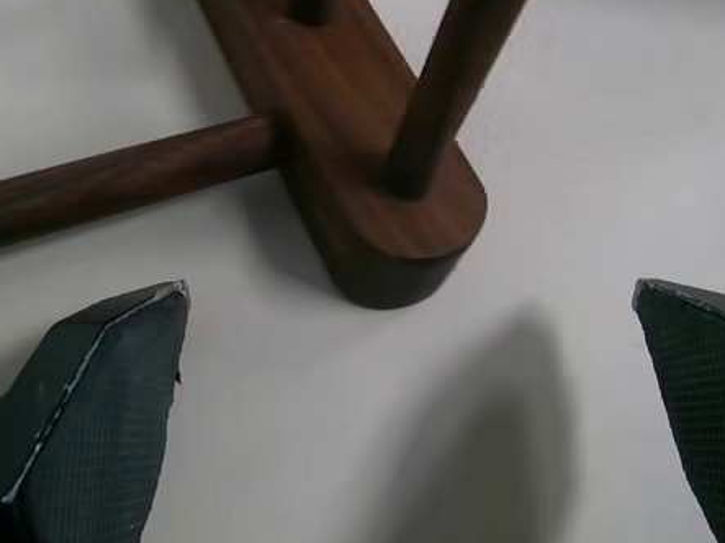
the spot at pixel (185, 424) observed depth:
9.7 cm
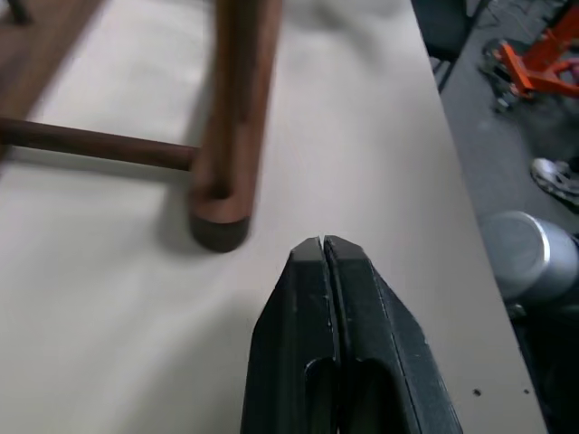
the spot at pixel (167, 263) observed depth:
12.1 cm
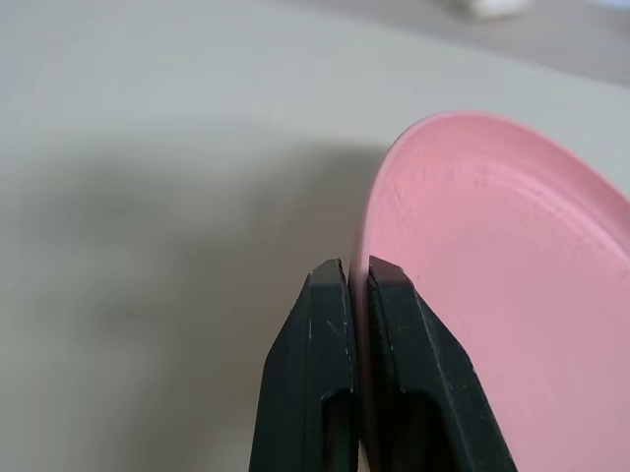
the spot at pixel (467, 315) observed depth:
13.5 cm
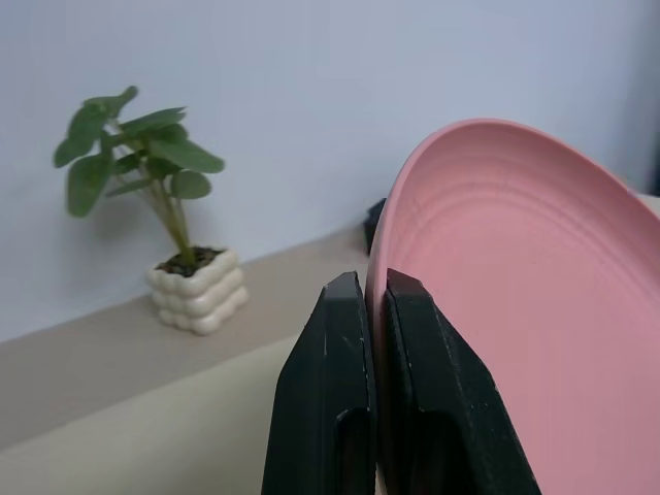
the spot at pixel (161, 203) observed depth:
46.1 cm
